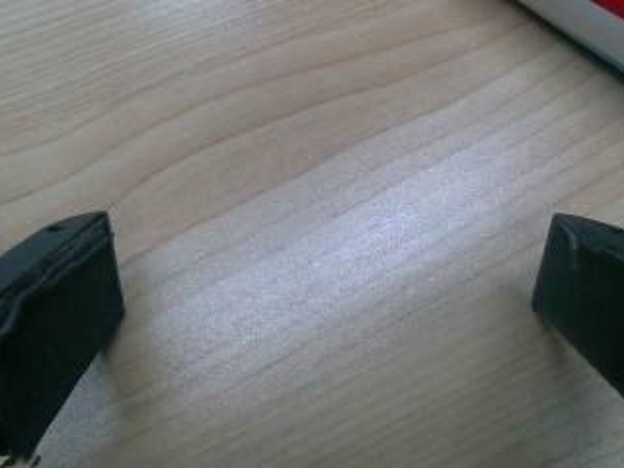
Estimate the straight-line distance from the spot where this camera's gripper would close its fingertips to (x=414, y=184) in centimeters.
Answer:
2.5

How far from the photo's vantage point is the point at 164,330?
0.095 meters

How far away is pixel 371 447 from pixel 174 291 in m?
0.056

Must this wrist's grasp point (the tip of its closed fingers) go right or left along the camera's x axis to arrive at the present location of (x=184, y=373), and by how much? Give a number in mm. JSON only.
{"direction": "left", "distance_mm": 35}

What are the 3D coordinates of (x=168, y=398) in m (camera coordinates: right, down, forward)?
(-0.031, 0.035, 0.090)

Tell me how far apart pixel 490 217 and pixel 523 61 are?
0.056 m

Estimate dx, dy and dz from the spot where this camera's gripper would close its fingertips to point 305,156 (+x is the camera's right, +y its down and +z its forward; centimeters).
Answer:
(-0.9, -2.3, 0.2)

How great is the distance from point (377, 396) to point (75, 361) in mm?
60

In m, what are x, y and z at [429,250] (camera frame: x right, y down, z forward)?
(0.029, 0.004, 0.106)

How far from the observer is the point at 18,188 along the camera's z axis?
0.106 m

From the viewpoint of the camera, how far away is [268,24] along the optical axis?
131 millimetres

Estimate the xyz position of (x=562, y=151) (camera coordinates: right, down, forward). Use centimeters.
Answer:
(6.9, -2.3, 11.8)

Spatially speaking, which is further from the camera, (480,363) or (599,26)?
(599,26)

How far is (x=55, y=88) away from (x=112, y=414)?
9.1 centimetres

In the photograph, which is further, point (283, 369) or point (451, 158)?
point (451, 158)

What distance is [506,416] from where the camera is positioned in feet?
0.302

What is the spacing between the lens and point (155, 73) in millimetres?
122

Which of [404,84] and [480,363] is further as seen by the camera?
[404,84]

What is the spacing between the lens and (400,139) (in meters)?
0.117

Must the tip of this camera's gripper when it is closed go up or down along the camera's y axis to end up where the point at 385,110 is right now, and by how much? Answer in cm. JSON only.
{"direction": "up", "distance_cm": 3.7}

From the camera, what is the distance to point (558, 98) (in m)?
0.125

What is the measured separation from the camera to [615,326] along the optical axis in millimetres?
64

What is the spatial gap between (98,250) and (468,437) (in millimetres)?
84

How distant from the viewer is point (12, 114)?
0.376 feet
